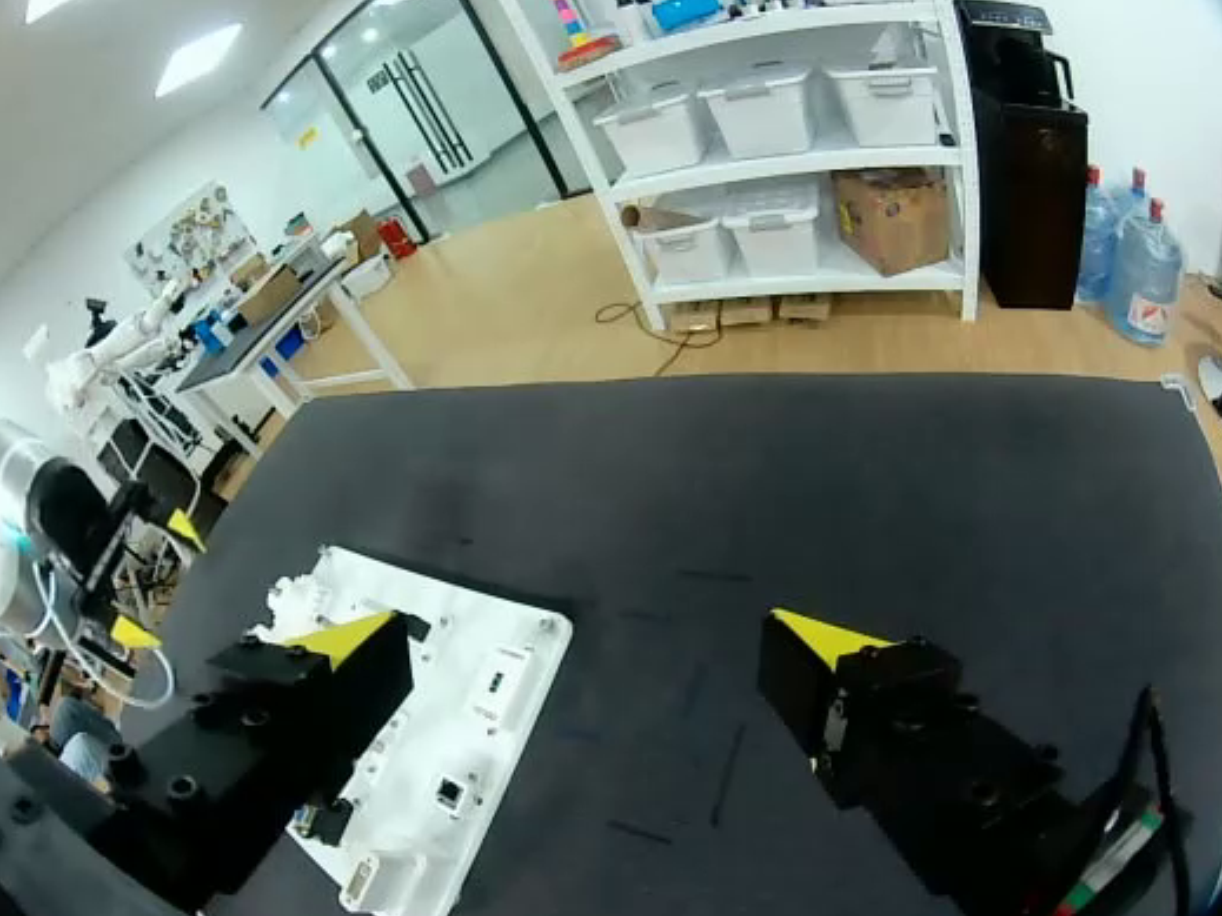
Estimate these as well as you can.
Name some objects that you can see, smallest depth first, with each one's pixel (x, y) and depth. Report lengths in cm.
1. white storage bin: [884, 104], 82.3 cm
2. white storage bin: [761, 109], 99.0 cm
3. white metal shelf: [834, 149], 99.6 cm
4. brown cardboard box: [898, 220], 106.7 cm
5. white storage bin: [662, 128], 115.7 cm
6. white storage bin: [773, 224], 127.6 cm
7. white metal shelf: [841, 269], 130.3 cm
8. brown cardboard box: [281, 286], 142.2 cm
9. brown cardboard box: [792, 307], 145.2 cm
10. white storage bin: [691, 253], 147.3 cm
11. brown cardboard box: [735, 312], 155.5 cm
12. brown cardboard box: [366, 234], 328.8 cm
13. red object: [396, 239], 350.5 cm

